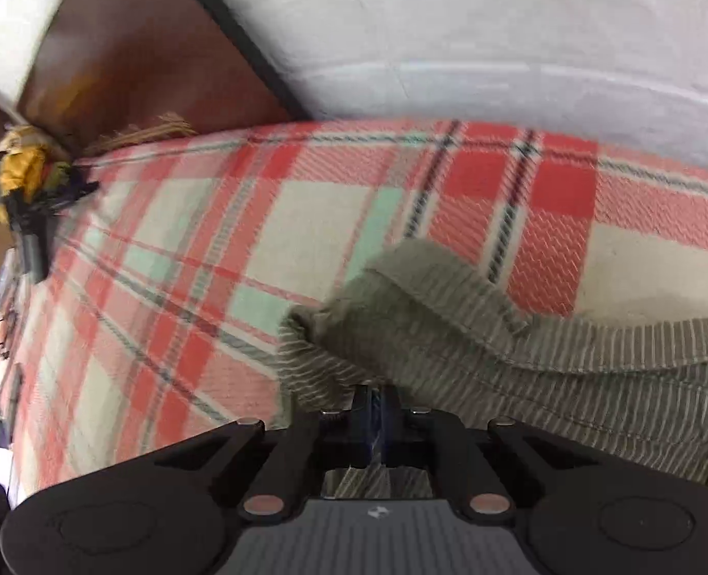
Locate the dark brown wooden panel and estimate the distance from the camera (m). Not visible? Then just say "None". (137, 71), 0.312 m
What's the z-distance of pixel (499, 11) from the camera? Close to 0.162 m.
